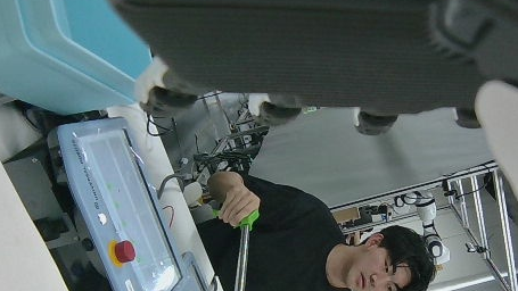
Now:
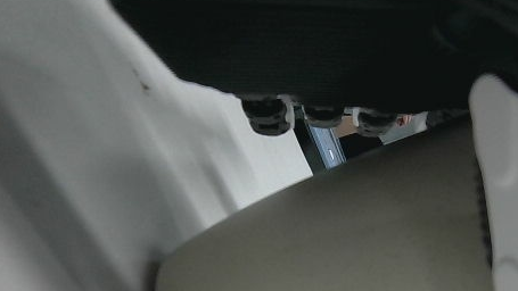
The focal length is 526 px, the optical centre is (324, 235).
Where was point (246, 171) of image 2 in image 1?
out of view
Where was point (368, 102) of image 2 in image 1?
on the gripper
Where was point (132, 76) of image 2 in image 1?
out of view
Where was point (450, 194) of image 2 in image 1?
out of view
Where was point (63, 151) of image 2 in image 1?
out of view
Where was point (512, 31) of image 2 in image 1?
on the gripper
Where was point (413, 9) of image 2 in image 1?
on the gripper
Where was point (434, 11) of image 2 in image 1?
on the gripper
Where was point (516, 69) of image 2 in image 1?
on the gripper
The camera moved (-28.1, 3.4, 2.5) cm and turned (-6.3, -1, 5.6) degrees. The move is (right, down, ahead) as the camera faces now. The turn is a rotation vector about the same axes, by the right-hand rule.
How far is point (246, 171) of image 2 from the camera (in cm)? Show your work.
Same point in image 1: out of view, so can't triangulate
Depth: about 31.3 cm
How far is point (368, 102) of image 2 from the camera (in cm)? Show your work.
Same point in image 1: it moves with the camera, so can't triangulate
Depth: about 9.8 cm
